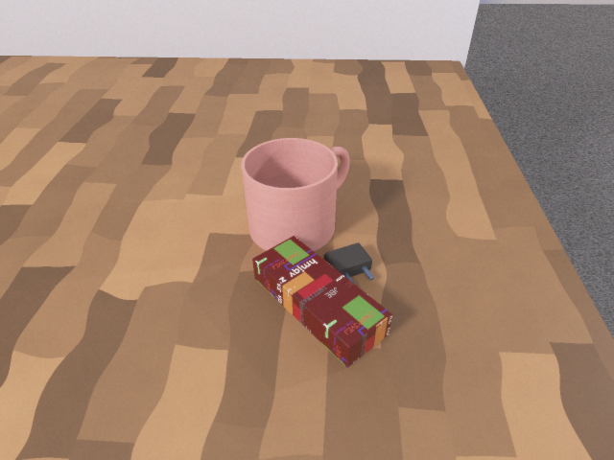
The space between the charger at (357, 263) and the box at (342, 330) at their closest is 0.7 cm.
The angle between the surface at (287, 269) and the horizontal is 0 degrees.
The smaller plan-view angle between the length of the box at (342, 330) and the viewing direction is 40 degrees.
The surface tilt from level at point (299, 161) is 90 degrees.
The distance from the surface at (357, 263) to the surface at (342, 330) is 8.4 cm.
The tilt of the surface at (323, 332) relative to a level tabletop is 89 degrees.
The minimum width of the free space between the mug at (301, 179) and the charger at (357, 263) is 2.0 cm.
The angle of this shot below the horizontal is 41 degrees.
